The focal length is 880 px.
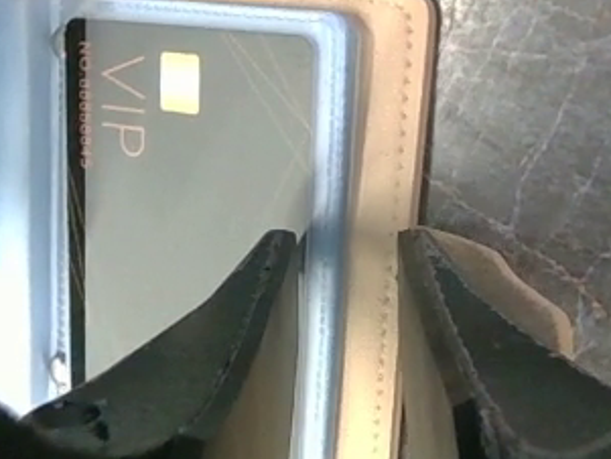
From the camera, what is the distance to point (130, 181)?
0.172 metres

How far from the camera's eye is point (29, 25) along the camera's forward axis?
17.9 centimetres

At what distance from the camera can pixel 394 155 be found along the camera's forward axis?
0.490 feet

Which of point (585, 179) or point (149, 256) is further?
point (149, 256)

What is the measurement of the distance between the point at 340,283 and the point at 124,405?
3.27 inches

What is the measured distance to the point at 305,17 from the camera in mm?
149

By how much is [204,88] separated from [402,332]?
5.6 centimetres

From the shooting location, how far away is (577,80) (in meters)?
0.135

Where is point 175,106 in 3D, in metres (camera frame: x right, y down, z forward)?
(-0.024, -0.023, 0.163)

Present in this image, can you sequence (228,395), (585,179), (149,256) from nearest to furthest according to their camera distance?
1. (228,395)
2. (585,179)
3. (149,256)

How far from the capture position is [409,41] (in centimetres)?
14.5

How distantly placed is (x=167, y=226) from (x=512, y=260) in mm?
65

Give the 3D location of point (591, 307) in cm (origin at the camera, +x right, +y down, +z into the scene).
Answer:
(4.7, 1.3, 14.3)

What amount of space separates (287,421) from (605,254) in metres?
0.057

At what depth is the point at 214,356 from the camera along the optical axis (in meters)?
0.092

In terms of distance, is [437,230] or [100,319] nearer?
[437,230]

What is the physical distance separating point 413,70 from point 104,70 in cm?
6.1

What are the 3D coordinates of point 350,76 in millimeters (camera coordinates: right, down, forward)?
(8, -26, 149)

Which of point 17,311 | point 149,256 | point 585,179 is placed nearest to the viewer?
point 585,179

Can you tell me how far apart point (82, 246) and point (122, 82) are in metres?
0.036

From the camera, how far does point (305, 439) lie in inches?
6.58

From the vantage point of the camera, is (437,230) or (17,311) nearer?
(437,230)

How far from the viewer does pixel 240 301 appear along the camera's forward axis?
0.359 feet
